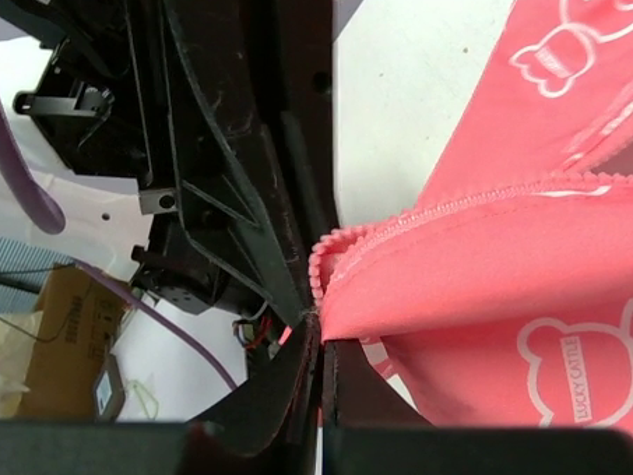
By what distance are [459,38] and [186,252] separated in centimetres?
30.1

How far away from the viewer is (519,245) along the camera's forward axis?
0.121 metres

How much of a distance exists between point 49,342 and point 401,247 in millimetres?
1077

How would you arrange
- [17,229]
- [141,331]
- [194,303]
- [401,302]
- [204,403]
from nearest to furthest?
[401,302], [17,229], [194,303], [204,403], [141,331]

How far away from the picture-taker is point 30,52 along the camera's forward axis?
32.3 centimetres

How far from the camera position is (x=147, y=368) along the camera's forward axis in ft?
2.779

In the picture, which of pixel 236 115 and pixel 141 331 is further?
pixel 141 331

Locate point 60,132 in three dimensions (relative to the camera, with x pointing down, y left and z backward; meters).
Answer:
(-0.058, 0.141, -0.313)

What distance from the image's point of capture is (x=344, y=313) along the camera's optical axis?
0.428 feet

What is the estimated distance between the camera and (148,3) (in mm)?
181

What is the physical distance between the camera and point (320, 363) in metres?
0.111

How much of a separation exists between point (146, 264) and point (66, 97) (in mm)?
195

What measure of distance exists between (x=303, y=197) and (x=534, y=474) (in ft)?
0.520

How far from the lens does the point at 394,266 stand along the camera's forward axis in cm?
13.1

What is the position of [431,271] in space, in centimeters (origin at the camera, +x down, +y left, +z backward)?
(0.8, -2.7, -12.6)

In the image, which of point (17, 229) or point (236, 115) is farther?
point (17, 229)

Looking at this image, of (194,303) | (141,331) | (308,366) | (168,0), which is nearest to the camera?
(308,366)

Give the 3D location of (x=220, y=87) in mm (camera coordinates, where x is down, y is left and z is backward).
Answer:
(-47, 30, -177)

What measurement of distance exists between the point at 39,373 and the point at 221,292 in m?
0.653

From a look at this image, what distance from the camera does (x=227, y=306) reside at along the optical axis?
0.551m

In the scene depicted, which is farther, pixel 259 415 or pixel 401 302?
pixel 401 302

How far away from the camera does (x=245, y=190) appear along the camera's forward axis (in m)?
0.179

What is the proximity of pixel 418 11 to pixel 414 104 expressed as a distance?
0.396 ft
